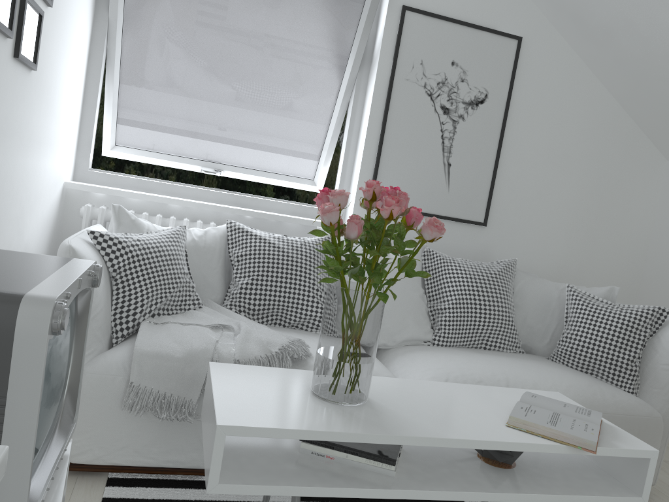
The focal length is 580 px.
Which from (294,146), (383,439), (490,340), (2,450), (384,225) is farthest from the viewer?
(294,146)

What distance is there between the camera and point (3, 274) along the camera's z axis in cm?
87

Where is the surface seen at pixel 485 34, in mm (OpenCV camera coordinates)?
(830, -1185, 3180)

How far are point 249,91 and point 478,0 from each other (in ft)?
4.41

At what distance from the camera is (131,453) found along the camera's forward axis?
1925mm

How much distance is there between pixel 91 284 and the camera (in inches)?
43.6

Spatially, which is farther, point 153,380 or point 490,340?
point 490,340

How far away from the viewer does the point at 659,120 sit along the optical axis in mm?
3321

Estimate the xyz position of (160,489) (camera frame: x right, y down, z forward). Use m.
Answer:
(-0.58, 0.79, 1.92)

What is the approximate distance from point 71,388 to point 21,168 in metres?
1.12

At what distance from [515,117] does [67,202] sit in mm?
2427

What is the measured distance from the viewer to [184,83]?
10.2 feet

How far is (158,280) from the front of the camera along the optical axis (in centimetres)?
219

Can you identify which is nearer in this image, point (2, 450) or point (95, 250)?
point (2, 450)

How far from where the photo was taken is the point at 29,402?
0.76 meters

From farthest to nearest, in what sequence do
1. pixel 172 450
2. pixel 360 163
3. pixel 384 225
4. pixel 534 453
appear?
pixel 360 163
pixel 172 450
pixel 534 453
pixel 384 225

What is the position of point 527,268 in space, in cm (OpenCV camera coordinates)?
(115, 10, 344)

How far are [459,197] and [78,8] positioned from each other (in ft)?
6.88

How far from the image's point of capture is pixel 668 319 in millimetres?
2646

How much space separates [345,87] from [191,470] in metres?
2.14

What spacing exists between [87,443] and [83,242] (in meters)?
0.68

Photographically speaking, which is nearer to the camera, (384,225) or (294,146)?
(384,225)

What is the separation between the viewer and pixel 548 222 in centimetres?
344
